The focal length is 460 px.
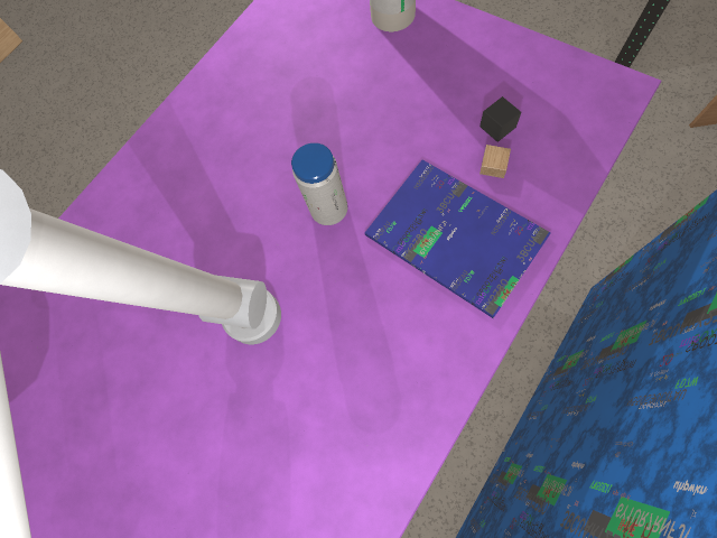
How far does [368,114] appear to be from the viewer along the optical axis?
84.3cm

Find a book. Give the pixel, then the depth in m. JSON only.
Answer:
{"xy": [458, 237], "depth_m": 0.735}

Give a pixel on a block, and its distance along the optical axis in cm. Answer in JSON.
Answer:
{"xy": [495, 161], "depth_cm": 75.5}

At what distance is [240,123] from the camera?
34.07 inches

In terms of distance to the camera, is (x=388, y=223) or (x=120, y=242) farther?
(x=388, y=223)

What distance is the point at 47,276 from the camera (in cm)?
30.1

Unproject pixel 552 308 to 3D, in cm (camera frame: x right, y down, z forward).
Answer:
(66.8, 13.7, 158.3)

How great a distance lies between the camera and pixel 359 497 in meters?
0.635

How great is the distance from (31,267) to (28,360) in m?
0.594

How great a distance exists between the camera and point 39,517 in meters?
0.669

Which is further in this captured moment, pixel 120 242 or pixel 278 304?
pixel 278 304

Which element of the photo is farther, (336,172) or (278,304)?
(278,304)

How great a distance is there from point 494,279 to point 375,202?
9.20 inches

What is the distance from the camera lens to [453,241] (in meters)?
0.734

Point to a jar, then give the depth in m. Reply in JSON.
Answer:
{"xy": [319, 183], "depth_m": 0.649}

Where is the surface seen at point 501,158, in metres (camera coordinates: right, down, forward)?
(0.235, -0.181, 0.756)

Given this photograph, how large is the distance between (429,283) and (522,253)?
15.0cm

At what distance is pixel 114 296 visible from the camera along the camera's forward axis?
0.376 metres

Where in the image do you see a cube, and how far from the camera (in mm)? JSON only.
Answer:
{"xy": [500, 119], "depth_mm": 760}

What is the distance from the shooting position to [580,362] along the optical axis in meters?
1.174

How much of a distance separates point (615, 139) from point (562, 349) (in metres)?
0.863
